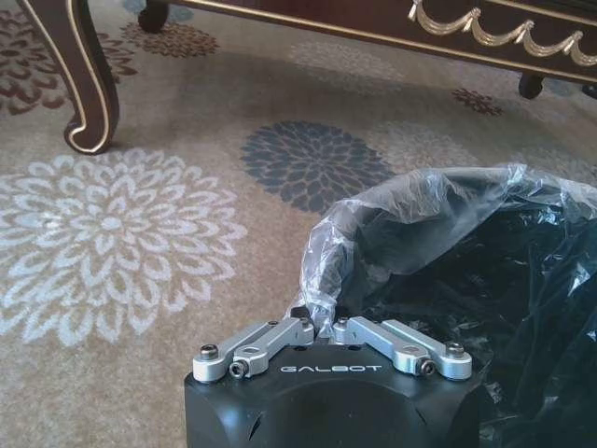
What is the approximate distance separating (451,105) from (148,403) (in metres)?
1.309

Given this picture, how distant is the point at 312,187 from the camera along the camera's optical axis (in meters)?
0.809

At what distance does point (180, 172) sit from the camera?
752 mm

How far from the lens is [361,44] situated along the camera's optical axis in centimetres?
157.0

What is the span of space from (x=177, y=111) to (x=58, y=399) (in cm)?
68.6

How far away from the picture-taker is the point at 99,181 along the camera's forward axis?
2.257 feet

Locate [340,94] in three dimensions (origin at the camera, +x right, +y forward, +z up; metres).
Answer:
(0.131, 1.174, 0.430)

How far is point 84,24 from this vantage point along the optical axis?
0.584m

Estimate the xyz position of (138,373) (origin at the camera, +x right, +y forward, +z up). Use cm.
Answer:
(-20.5, 46.8, -18.5)

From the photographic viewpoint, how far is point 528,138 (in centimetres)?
125.6

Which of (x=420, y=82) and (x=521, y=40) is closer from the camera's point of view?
(x=521, y=40)

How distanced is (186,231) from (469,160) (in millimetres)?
829

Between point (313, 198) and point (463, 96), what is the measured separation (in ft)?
3.176

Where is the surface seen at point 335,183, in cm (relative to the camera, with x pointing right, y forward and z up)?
(8.2, 83.8, 10.4)

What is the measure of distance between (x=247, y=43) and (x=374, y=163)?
73.2 cm

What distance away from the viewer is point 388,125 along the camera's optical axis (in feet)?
3.602

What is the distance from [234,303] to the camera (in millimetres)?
567

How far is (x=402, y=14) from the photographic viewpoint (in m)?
0.607

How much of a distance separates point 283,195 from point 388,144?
0.410 meters

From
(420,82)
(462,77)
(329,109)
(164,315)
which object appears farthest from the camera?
(462,77)

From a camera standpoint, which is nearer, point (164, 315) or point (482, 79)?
point (164, 315)

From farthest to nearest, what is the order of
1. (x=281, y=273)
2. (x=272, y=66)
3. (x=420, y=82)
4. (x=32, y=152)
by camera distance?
1. (x=420, y=82)
2. (x=272, y=66)
3. (x=32, y=152)
4. (x=281, y=273)

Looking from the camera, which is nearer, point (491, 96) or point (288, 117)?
point (288, 117)
